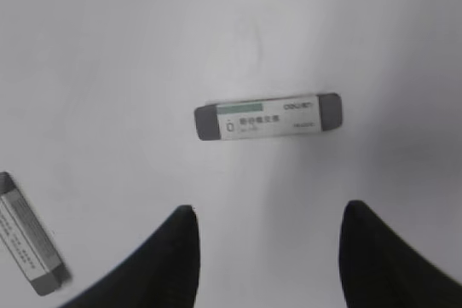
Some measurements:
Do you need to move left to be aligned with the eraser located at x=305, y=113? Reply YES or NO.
NO

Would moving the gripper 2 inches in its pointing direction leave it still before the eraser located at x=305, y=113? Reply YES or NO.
YES

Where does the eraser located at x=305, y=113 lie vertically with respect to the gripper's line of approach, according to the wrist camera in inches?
Up by 0.5 inches

